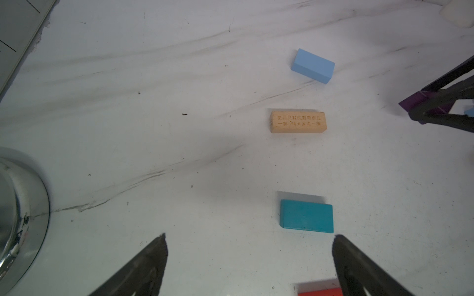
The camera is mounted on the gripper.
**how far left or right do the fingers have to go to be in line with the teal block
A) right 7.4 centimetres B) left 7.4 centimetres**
A

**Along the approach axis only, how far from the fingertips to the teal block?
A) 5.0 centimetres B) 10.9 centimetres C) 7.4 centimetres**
C

